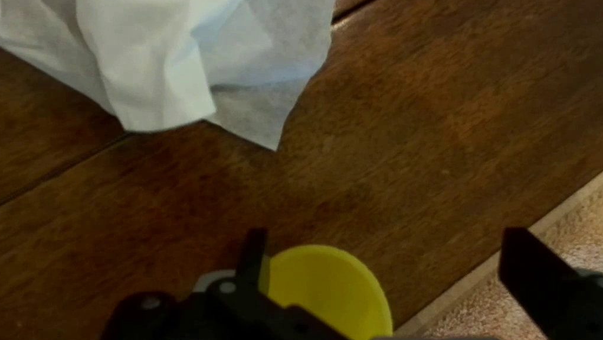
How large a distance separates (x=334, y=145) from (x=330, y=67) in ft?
0.107

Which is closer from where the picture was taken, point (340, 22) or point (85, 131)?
point (85, 131)

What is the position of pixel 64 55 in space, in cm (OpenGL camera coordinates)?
(-6.9, 3.3, -12.8)

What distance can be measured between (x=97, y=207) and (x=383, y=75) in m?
0.126

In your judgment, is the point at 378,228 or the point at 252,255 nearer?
the point at 252,255

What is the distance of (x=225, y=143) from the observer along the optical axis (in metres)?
0.168

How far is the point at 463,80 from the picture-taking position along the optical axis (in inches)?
8.11

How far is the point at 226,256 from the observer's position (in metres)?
0.172

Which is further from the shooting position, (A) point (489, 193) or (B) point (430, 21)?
(A) point (489, 193)

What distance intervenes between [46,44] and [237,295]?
0.293 ft

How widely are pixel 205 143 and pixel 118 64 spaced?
2.04 inches

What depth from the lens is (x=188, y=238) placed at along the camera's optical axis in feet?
0.544

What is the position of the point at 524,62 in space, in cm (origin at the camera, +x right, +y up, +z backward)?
(11.2, 5.4, -21.9)

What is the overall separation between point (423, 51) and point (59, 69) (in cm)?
14.5

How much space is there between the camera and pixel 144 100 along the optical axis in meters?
0.120

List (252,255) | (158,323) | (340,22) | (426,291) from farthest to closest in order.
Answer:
(426,291), (340,22), (252,255), (158,323)

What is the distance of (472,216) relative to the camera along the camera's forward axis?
8.49 inches

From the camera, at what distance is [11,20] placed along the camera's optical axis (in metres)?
0.120

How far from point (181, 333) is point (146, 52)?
0.240 ft

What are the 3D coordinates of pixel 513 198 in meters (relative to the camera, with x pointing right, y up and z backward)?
(0.110, -0.015, -0.224)

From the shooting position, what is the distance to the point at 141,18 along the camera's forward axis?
111 millimetres

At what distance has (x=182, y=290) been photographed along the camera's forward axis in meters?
0.166

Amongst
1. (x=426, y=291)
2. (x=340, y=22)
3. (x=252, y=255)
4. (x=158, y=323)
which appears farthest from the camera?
(x=426, y=291)
